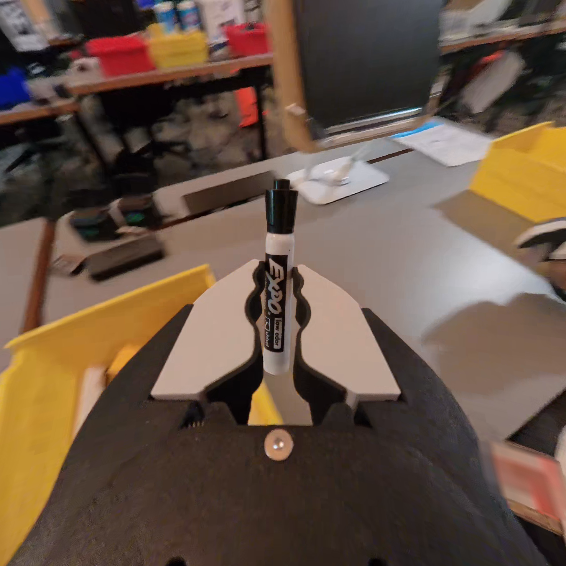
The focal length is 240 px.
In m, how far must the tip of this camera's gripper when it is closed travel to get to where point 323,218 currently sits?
0.41

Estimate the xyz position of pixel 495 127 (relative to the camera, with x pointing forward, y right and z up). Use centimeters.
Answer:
(252.0, 225.7, 164.7)

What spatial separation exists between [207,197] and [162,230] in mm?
146

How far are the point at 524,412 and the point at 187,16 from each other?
2.45m

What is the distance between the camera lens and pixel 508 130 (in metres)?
2.45

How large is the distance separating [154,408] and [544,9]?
1699 millimetres

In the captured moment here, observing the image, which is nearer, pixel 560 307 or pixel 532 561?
pixel 532 561

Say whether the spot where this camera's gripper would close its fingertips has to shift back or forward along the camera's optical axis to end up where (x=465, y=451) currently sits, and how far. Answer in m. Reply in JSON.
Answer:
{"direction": "back", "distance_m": 0.092}

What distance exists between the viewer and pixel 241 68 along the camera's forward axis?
148.5cm

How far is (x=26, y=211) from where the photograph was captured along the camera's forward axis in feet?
6.02

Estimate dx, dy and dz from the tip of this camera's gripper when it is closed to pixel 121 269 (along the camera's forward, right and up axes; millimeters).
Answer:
(288, -292, 16)

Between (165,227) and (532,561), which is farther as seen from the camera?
(165,227)

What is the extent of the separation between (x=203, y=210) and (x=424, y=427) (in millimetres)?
585

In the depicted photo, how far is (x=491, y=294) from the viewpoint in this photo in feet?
1.26

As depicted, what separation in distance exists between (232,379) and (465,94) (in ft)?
12.59

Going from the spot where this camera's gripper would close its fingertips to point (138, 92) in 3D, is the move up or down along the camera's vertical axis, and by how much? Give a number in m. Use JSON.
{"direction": "up", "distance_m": 1.126}

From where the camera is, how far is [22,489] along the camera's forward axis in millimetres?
196

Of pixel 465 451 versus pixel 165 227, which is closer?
pixel 465 451

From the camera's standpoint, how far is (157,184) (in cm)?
203.2

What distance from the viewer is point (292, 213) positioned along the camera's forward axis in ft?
0.42

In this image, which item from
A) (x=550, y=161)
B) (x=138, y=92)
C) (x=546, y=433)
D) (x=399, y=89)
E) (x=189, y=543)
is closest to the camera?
(x=189, y=543)

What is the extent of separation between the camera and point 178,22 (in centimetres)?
157.0

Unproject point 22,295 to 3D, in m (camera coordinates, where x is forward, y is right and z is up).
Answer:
(0.409, -0.449, -0.022)

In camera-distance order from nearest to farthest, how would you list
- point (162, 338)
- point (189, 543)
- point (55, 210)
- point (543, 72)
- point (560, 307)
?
point (189, 543)
point (162, 338)
point (560, 307)
point (55, 210)
point (543, 72)

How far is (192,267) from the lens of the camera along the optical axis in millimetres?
445

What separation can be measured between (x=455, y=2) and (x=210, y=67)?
6.738 feet

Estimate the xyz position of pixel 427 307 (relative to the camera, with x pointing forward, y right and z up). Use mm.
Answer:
(374, 227, -38)
